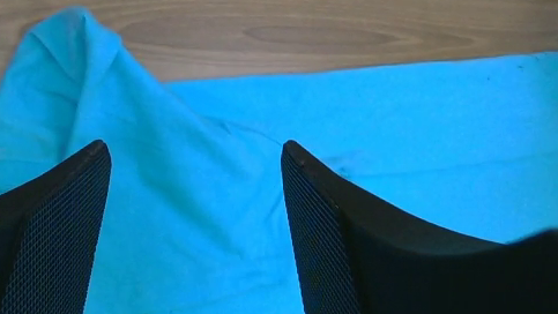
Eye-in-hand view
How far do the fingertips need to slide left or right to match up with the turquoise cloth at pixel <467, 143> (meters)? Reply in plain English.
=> Relative to the jaws, the side-to-side position of the turquoise cloth at pixel <467, 143> is 0.246m right.
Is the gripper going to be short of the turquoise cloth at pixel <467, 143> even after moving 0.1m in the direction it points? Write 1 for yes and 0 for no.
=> 1
